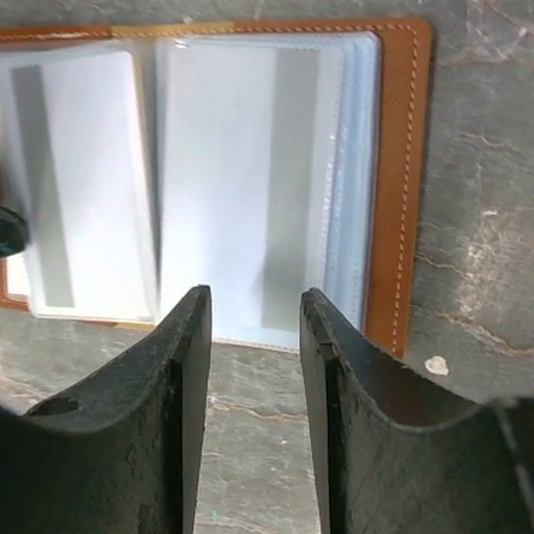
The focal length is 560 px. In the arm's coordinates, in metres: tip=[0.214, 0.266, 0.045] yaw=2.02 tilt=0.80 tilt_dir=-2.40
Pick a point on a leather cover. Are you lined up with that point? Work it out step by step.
Leather cover: at (403, 36)
Going straight down, the gripper lands at: (277, 282)
Offset right in the image: about 0.036 m
Offset up in the image: about 0.073 m
Image right, in the arm's axes = (cos(yaw), sin(yaw)) = (cos(2.02), sin(2.02)) = (-0.434, 0.901)
Image up, in the arm's axes = (-sin(yaw), cos(yaw)) = (-0.901, -0.434)
Move = offset right * image right + offset up * image up = 0.036 * (-0.434, 0.901) + 0.073 * (-0.901, -0.434) = (-0.081, 0.001) m
New position = tip + move = (0.214, 0.266) + (-0.081, 0.001) = (0.133, 0.267) m
Length of the move = sqrt((-0.081)^2 + 0.001^2) = 0.081 m
Lined up (within 0.02 m)? 0.081 >= 0.02, so no
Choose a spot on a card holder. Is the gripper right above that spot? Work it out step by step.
Card holder: at (353, 254)
Going straight down, the gripper lands at: (277, 282)
Offset right in the image: about 0.024 m
Offset up in the image: about 0.010 m
Image right, in the arm's axes = (cos(yaw), sin(yaw)) = (cos(2.02), sin(2.02)) = (-0.434, 0.901)
Image up, in the arm's axes = (-sin(yaw), cos(yaw)) = (-0.901, -0.434)
Move = offset right * image right + offset up * image up = 0.024 * (-0.434, 0.901) + 0.010 * (-0.901, -0.434) = (-0.019, 0.017) m
New position = tip + move = (0.214, 0.266) + (-0.019, 0.017) = (0.195, 0.283) m
Length of the move = sqrt((-0.019)^2 + 0.017^2) = 0.025 m
Lined up (within 0.02 m)? 0.025 >= 0.02, so no
